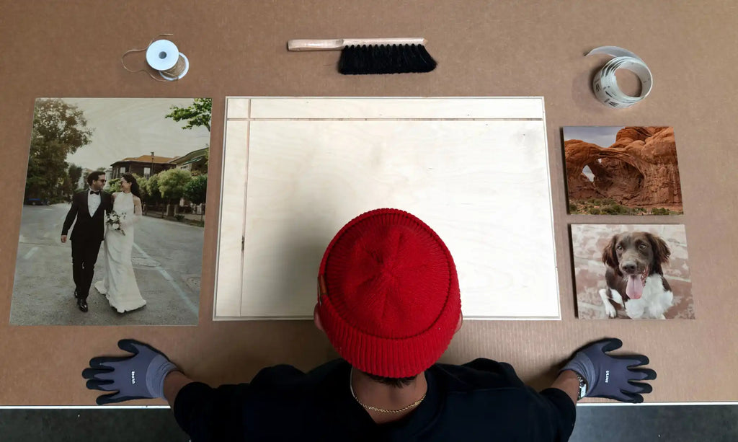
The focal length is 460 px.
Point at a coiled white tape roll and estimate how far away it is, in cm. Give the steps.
Location: (610, 81)
Edge pixels: (614, 45), (625, 107)
Span in the image = √((625 - 614)² + (107 - 45)²) = 63 px
Actual span ≈ 14.7 cm
Depth = focal length · actual span / span in the image = 460 · 14.7 / 63 = 107.3 cm
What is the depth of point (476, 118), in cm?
109.0
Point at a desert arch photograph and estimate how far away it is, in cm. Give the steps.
Location: (622, 170)
Edge pixels: (566, 161), (678, 179)
Span in the image = √((678 - 566)² + (179 - 161)²) = 113 px
Actual span ≈ 26.8 cm
Depth = focal length · actual span / span in the image = 460 · 26.8 / 113 = 109.1 cm
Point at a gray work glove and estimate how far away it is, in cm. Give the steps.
Location: (129, 373)
Edge pixels: (87, 381), (176, 365)
Span in the image = √((176 - 87)² + (381 - 365)²) = 90 px
Actual span ≈ 19.5 cm
Depth = focal length · actual span / span in the image = 460 · 19.5 / 90 = 99.7 cm
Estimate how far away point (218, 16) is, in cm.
114.1
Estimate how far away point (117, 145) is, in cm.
110.5
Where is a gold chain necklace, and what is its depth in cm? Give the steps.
Location: (380, 409)
Edge pixels: (348, 387), (417, 406)
Span in the image = √((417 - 348)² + (406 - 387)²) = 72 px
Actual span ≈ 10.8 cm
Depth = focal length · actual span / span in the image = 460 · 10.8 / 72 = 69.0 cm
